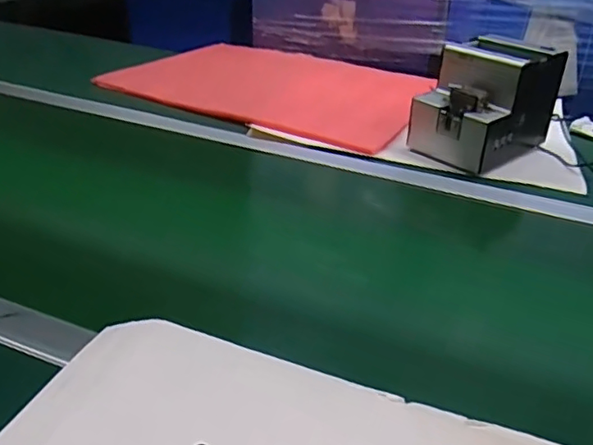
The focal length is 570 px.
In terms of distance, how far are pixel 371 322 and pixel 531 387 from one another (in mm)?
346

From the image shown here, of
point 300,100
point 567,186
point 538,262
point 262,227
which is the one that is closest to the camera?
point 567,186

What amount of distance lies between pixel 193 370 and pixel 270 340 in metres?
0.932

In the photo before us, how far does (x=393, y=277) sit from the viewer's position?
125.8 cm

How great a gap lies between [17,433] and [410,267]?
964 millimetres

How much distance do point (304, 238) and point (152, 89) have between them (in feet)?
1.634

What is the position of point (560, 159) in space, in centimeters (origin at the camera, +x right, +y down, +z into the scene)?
(38.7, -9.2, 83.7)

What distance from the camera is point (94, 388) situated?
1.379ft

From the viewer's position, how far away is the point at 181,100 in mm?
984

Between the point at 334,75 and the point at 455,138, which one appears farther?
the point at 334,75

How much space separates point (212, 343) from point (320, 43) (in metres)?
0.899

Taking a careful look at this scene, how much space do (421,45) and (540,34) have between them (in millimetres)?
220

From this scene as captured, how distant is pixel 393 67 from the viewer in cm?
118.5

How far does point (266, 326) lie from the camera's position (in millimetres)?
1360

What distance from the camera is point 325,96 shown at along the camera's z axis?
41.75 inches

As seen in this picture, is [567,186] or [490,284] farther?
[490,284]

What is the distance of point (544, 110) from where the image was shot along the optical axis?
0.845 metres

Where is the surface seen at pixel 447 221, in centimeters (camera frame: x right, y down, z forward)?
(32.0, -0.3, 120.9)

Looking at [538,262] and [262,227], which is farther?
[262,227]

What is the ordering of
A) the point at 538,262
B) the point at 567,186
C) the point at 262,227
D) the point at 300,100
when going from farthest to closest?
the point at 262,227 → the point at 538,262 → the point at 300,100 → the point at 567,186

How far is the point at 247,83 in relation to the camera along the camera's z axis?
109.5 cm

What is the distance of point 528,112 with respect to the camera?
798 mm

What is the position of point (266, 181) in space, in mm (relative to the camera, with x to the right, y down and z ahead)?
(-71, -95, 1340)
